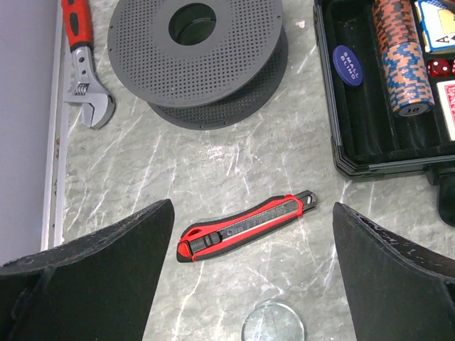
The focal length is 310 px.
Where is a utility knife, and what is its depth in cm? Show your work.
Pixel: (244, 226)
Endpoints: (176, 249), (316, 202)
Size in pixels = sqrt((316 - 176)^2 + (249 - 202)^2) = 148 px
Actual size ≈ 15.7 cm
Depth = focal length * actual size / size in pixels = 310 * 15.7 / 148 = 32.9 cm
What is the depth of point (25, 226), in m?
0.39
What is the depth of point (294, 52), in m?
0.38
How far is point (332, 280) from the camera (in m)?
0.31
